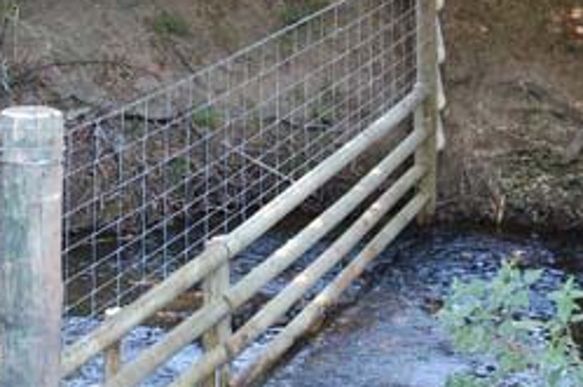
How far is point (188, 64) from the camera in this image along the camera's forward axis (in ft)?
32.2

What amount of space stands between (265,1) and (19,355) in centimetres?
690

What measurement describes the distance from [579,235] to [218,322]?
13.9ft

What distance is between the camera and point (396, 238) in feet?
29.3

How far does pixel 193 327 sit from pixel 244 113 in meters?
4.14

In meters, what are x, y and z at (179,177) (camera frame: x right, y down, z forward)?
(-0.87, -0.13, 9.07)

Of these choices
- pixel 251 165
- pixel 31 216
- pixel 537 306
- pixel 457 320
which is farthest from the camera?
pixel 251 165

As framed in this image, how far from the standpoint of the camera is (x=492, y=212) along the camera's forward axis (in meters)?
9.37

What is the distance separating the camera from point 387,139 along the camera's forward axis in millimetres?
9528

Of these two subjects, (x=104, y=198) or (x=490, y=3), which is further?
(x=490, y=3)

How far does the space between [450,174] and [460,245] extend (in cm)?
82

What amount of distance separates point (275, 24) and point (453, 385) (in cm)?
544

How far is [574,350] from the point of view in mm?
4494

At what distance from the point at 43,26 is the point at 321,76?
238cm

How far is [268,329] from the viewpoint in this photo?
22.6ft

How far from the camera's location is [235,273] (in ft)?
26.5

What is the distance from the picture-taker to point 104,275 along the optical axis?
7869 millimetres

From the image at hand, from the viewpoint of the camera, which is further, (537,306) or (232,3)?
(232,3)

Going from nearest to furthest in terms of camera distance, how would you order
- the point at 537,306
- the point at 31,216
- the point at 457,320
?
the point at 31,216, the point at 457,320, the point at 537,306

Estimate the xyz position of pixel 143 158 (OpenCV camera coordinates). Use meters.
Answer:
(-1.09, -0.26, 8.61)

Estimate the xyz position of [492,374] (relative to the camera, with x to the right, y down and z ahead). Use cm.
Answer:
(108, 97, 661)

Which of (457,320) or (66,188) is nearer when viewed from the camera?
(457,320)

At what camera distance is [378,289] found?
26.2 ft
